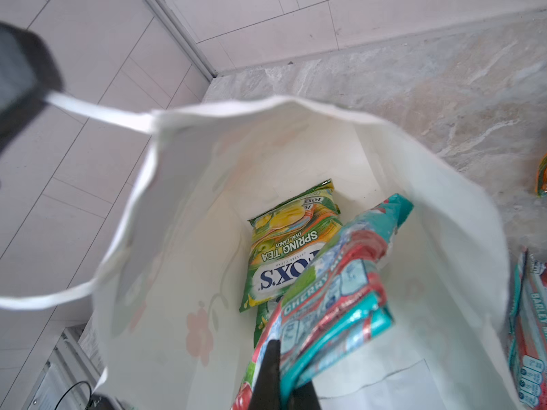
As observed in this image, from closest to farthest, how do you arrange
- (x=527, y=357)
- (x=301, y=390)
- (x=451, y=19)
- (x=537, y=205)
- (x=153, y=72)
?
(x=301, y=390) → (x=527, y=357) → (x=537, y=205) → (x=451, y=19) → (x=153, y=72)

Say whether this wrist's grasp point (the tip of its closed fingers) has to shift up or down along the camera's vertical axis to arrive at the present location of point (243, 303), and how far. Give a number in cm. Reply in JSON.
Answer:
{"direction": "down", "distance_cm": 4.8}

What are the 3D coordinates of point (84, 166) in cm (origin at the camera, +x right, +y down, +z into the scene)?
(-42.0, -8.0, 53.8)

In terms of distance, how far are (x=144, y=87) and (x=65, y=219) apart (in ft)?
1.127

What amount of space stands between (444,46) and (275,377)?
48.9 cm

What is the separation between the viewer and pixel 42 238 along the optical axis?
49.9 centimetres

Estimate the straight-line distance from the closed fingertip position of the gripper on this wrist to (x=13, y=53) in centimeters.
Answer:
12.1

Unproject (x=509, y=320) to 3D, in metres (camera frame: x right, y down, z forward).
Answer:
(0.210, 0.096, 0.190)

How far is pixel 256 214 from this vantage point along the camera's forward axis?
0.329 metres

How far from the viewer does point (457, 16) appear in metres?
0.373

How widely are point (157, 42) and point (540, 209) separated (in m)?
0.792

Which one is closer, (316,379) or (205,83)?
(316,379)

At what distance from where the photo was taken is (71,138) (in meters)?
0.518

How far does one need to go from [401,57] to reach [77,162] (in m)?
0.671

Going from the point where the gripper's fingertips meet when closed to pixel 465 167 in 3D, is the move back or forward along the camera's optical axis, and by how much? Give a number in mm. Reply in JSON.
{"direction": "forward", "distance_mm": 189}

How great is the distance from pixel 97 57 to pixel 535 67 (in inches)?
30.11

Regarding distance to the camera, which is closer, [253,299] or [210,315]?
[210,315]

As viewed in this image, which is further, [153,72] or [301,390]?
[153,72]

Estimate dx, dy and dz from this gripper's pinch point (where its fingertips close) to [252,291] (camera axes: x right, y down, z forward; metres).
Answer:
(-0.026, 0.035, 0.163)

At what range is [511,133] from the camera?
0.271m

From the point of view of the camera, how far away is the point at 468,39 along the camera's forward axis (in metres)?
0.350

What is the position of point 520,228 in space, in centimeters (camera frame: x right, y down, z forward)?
(26.0, 2.3, 23.0)

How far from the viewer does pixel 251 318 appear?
0.262m

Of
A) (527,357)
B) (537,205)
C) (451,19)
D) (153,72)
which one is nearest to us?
(527,357)

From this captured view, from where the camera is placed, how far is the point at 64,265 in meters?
0.531

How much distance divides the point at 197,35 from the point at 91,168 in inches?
15.99

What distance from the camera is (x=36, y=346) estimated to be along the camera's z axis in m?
0.512
